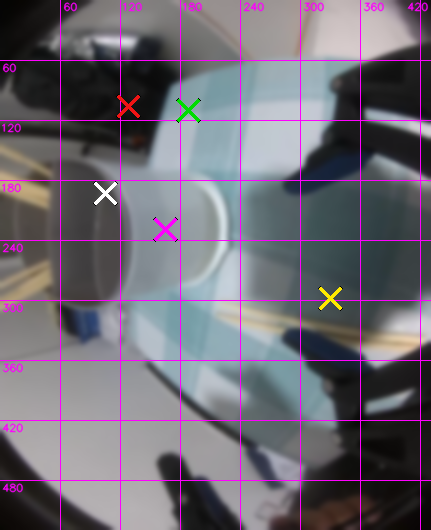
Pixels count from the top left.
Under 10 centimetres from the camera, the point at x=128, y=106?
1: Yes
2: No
2
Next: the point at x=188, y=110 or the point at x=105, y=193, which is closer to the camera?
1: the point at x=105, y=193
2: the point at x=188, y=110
1
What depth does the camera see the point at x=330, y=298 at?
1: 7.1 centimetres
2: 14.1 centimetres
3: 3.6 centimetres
2
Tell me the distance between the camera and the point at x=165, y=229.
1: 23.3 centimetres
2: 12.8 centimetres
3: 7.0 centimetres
2
